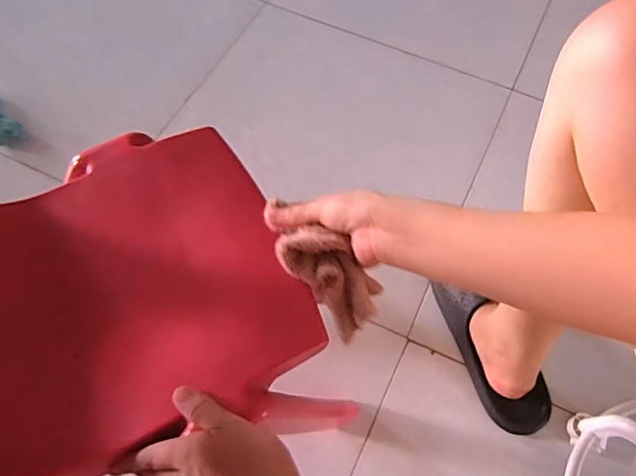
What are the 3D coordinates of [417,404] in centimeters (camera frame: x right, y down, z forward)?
(13.6, 22.6, 69.5)

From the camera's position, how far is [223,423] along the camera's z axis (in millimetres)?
390

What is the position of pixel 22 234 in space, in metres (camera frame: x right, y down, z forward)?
(-0.281, -0.004, 0.514)

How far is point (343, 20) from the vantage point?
103.4 centimetres

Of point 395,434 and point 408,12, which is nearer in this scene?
point 395,434

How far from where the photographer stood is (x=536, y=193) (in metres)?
0.444

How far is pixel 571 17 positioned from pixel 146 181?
0.937 m

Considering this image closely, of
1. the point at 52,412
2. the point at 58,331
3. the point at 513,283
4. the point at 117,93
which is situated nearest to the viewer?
the point at 513,283

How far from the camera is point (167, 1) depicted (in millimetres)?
1067

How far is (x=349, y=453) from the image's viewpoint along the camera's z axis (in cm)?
67.6

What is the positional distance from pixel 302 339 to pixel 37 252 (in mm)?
272

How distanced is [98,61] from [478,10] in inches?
29.72

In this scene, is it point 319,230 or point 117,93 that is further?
point 117,93

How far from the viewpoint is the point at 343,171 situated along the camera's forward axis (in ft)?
2.849

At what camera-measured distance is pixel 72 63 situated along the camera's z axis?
98.8 centimetres

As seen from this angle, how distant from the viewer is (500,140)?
886 mm

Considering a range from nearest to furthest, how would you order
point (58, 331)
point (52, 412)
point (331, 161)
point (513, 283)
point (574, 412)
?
1. point (513, 283)
2. point (52, 412)
3. point (58, 331)
4. point (574, 412)
5. point (331, 161)

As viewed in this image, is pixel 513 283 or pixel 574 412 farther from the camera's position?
pixel 574 412

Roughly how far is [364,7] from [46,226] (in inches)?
31.04

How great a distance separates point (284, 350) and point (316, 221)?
0.399 feet

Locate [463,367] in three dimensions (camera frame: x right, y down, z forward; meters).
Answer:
(0.204, 0.181, 0.709)

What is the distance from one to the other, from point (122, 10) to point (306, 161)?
20.51 inches

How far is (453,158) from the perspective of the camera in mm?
875
